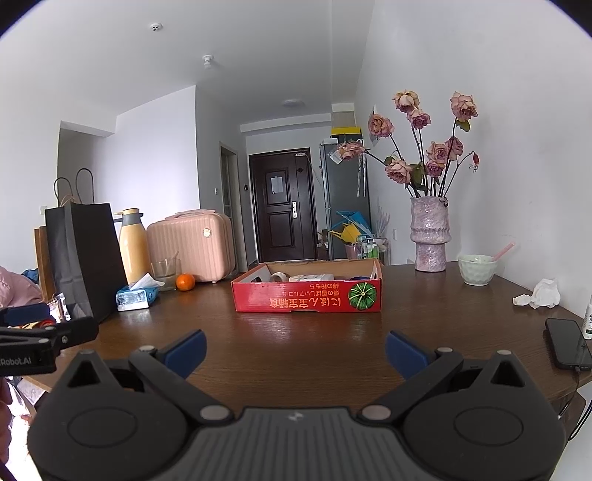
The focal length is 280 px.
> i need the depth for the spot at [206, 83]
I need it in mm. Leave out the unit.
2676
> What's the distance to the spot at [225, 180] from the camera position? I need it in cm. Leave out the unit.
408.1
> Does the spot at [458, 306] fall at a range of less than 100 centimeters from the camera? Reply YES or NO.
YES
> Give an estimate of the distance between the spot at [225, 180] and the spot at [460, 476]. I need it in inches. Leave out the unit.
174.6
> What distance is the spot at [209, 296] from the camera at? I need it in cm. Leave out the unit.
75.4
